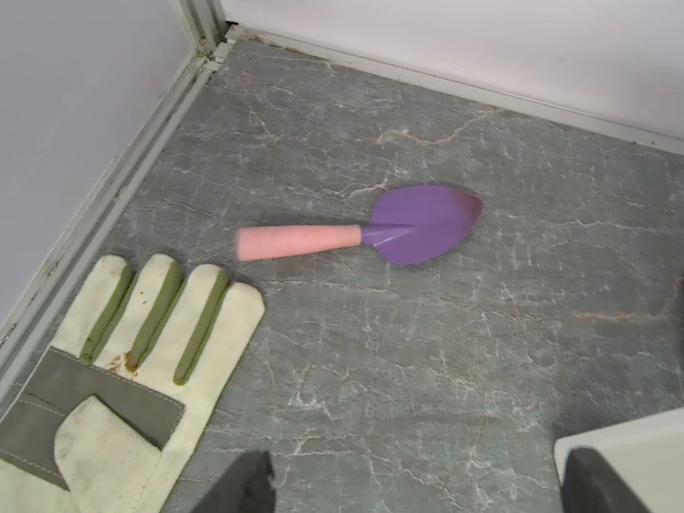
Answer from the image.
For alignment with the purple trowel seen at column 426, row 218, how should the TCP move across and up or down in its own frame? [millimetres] 18 mm right, 112 mm down.
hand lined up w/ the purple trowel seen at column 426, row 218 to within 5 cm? No.
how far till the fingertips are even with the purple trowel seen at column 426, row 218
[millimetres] Around 318 mm.
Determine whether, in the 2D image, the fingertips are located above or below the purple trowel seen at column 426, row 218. Below.
